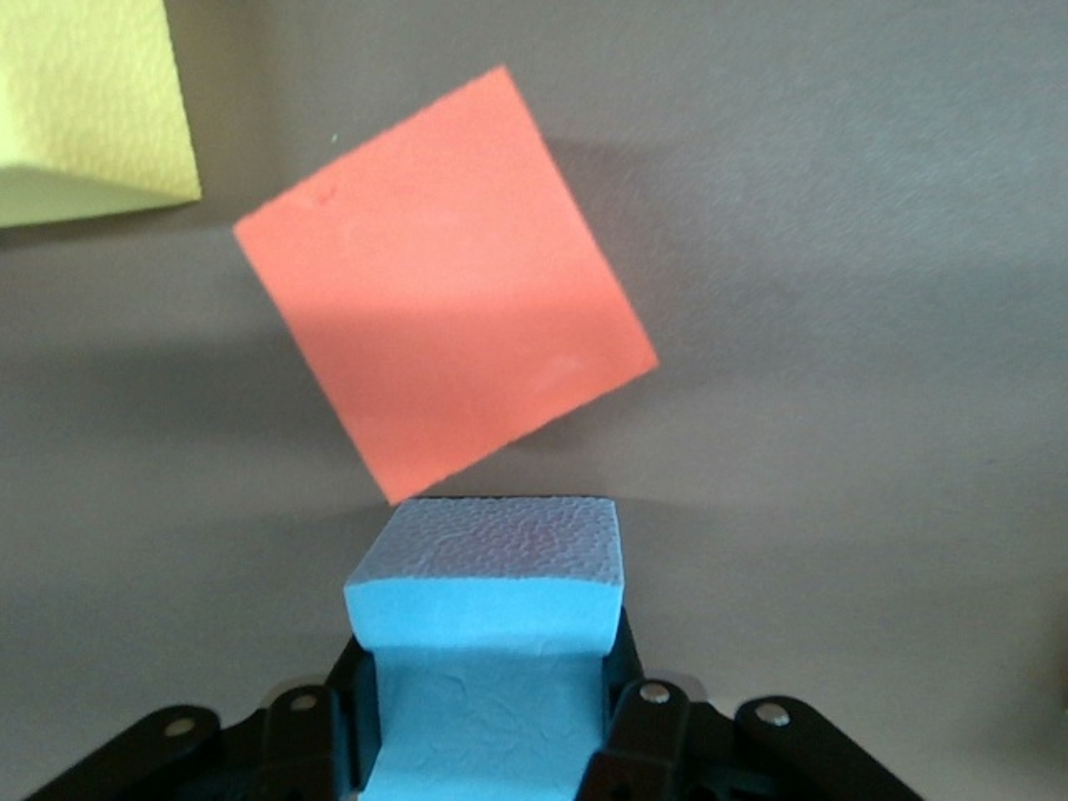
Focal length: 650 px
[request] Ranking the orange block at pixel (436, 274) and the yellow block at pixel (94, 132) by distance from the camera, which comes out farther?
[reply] The yellow block
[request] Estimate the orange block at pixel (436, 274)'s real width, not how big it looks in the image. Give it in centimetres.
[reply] 5.7 cm
